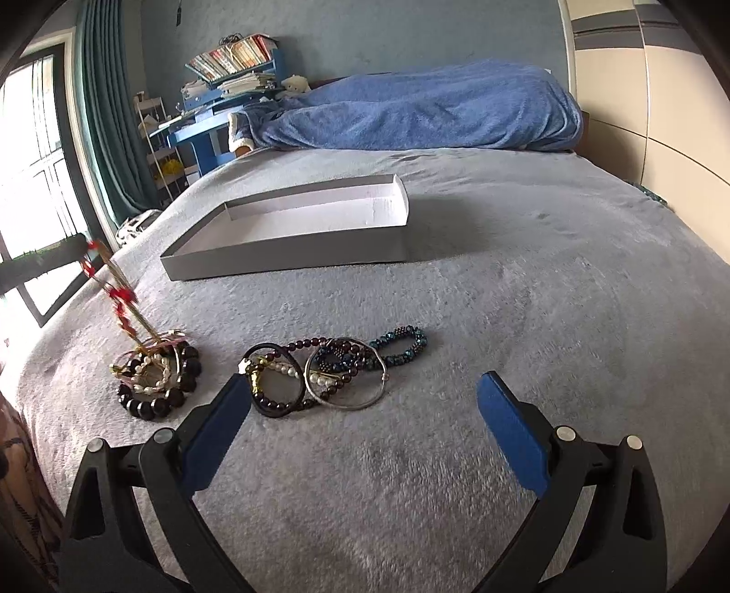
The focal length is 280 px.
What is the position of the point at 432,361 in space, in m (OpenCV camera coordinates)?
(0.045, 0.039, 0.170)

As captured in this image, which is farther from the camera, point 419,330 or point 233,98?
point 233,98

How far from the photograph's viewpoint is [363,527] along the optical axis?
96 millimetres

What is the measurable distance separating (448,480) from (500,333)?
109mm

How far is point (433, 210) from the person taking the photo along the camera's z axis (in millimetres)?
357

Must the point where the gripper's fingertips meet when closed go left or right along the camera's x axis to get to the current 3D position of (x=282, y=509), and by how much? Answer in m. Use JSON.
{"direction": "left", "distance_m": 0.039}

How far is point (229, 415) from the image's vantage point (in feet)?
0.290

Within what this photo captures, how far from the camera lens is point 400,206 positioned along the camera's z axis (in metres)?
0.332

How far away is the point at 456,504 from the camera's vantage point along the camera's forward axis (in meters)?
0.098

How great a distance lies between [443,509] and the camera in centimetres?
9.7

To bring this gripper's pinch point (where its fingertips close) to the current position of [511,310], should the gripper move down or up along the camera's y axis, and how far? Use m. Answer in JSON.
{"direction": "up", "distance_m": 0.028}

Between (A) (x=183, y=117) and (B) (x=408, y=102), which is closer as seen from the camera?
(B) (x=408, y=102)

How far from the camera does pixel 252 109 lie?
93.9 centimetres

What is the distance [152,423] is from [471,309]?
0.253m

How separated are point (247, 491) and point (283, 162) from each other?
91.8cm

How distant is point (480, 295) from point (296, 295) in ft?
0.511

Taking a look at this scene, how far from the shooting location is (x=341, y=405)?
0.152 metres

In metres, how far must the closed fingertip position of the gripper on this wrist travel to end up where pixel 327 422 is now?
0.041

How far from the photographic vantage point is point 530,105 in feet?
2.102

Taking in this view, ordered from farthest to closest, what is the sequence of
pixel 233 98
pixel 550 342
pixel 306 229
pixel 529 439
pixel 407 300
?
pixel 233 98
pixel 306 229
pixel 407 300
pixel 550 342
pixel 529 439

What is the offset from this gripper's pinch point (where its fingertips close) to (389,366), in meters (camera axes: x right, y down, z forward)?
(0.017, 0.005, 0.042)

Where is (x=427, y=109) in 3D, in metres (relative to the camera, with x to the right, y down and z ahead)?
(0.236, -0.678, 0.815)

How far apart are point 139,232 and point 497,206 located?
5.696ft

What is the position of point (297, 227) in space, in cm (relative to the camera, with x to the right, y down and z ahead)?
(-8.5, -9.6, 35.8)

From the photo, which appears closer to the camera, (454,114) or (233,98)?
(454,114)

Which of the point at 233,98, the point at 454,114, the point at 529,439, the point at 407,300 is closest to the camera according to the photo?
the point at 529,439

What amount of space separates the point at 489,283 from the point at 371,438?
162mm
